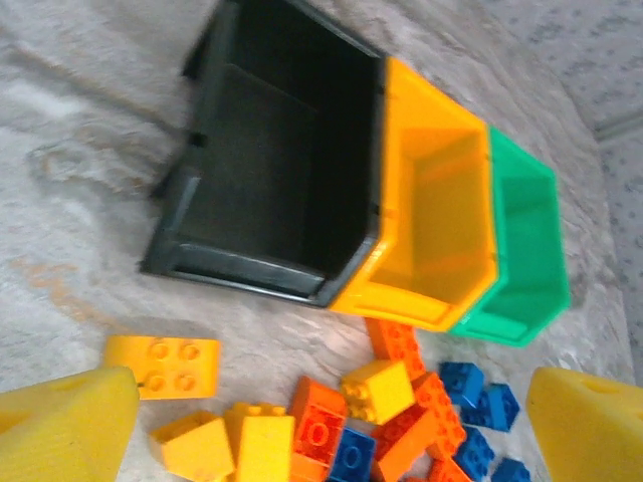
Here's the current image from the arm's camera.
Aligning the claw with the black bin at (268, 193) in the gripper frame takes 4.6 centimeters left and 2.1 centimeters down.
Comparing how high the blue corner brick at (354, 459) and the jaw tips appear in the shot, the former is lower.
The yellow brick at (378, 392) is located 19.6 centimeters from the end effector's fingertips.
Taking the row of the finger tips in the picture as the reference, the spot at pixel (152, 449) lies below it.
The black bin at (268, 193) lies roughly 21.1 centimeters from the fingertips.
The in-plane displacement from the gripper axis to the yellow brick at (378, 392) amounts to 3.3 centimeters right and 14.0 centimeters down.
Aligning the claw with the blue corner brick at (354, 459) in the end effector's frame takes 1.6 centimeters right and 17.3 centimeters down.
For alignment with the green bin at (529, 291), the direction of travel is right.
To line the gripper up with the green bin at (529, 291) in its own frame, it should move 19.9 centimeters right and 14.2 centimeters down.
